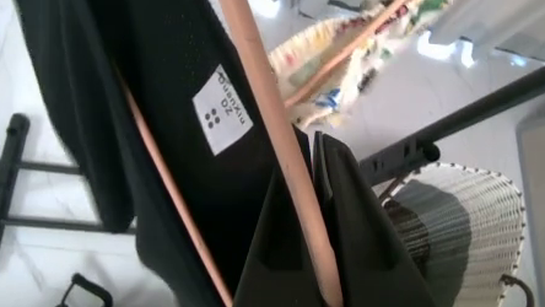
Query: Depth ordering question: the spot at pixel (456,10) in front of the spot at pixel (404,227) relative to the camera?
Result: no
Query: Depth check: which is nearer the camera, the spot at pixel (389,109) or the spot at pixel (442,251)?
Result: the spot at pixel (442,251)
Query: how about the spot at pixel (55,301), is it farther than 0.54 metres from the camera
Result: yes
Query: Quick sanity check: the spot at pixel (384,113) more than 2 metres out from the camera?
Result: no
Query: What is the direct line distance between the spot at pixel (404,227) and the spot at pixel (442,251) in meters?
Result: 0.13 metres
